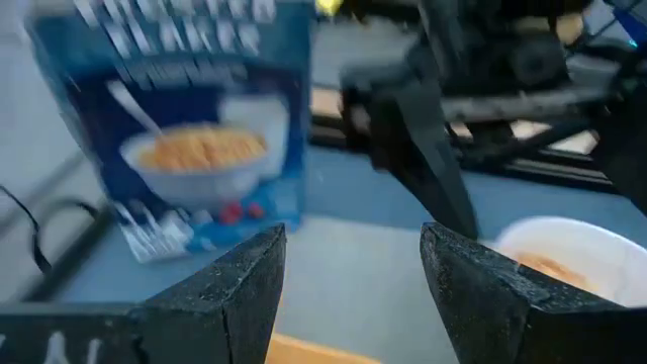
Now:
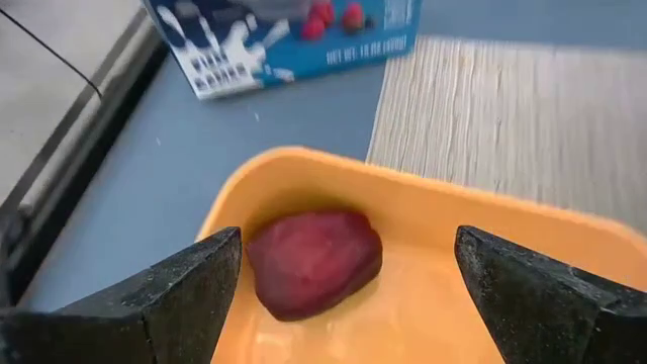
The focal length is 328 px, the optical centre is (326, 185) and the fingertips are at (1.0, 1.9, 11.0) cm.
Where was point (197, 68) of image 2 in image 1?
[141, 242]
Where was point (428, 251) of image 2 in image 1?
out of view
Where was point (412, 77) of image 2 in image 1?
[299, 246]
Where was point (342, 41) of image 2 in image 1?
[249, 224]
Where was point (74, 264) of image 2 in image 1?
out of view
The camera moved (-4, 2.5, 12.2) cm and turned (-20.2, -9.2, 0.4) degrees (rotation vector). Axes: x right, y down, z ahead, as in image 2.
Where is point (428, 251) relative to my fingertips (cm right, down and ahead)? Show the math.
Match in image 1: out of view, so can't triangulate
Depth by eye ≈ 21.0 cm
Right of the camera = (x - centre x) · depth / focal length = (428 - 326) · 21.0 / 328 = 6.5 cm
Down from the camera = (y - centre y) · depth / focal length = (251 - 185) · 21.0 / 328 = 4.2 cm
Offset = (right, down, depth) - fingertips = (6.5, 4.2, 21.0) - (1.0, 1.9, 11.0) = (5.5, 2.3, 10.0) cm
Would the fingertips close on that exact spot? no
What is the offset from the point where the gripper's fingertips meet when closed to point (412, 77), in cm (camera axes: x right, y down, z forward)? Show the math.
Match in image 1: (299, 246)
Lens distortion: small
Without the rotation = (299, 246) rotated by (20.2, 9.2, -0.4) degrees = (352, 129)
Parallax in x = 352 - 412 = -60 px
Pixels from centre = 352 - 326 = 26 px
Depth = (focal length · move right - pixels from centre · move ahead) / parallax = (328 · (-4) - 26 · 12.2) / (-60) = (-1312 - 317.2) / (-60) = -1629.2 / (-60) = 27.2 cm
Right of the camera = (x - centre x) · depth / focal length = (412 - 326) · 27.2 / 328 = 7.1 cm
Down from the camera = (y - centre y) · depth / focal length = (77 - 185) · 27.2 / 328 = -9.0 cm
Offset = (right, down, depth) - fingertips = (7.1, -9.0, 27.2) - (1.0, 1.9, 11.0) = (6.1, -10.9, 16.2) cm
Would the fingertips close on that exact spot? no
